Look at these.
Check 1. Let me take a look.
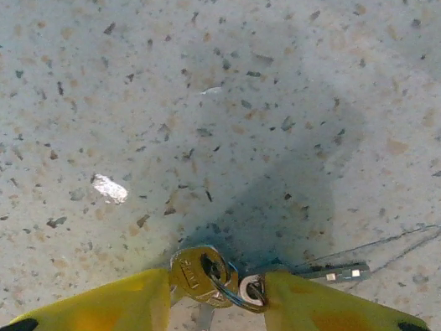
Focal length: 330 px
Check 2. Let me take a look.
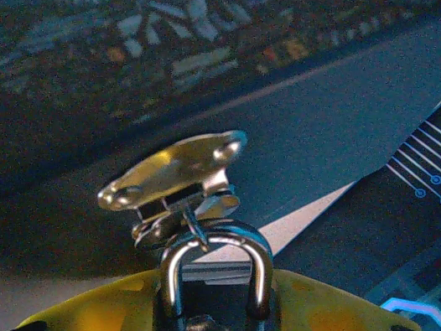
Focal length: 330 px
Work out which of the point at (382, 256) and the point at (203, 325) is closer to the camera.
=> the point at (203, 325)
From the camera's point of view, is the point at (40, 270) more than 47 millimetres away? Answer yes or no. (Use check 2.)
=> yes
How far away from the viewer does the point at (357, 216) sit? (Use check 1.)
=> 89 millimetres
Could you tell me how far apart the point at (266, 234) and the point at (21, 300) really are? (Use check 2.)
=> 570 millimetres
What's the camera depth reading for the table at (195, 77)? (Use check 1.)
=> 82 millimetres
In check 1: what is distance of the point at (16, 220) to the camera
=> 96 millimetres
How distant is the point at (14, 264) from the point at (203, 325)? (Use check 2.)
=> 38 millimetres
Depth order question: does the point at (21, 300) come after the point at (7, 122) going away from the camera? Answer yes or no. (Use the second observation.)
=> yes
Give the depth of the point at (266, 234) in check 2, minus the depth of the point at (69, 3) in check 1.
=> 539 millimetres
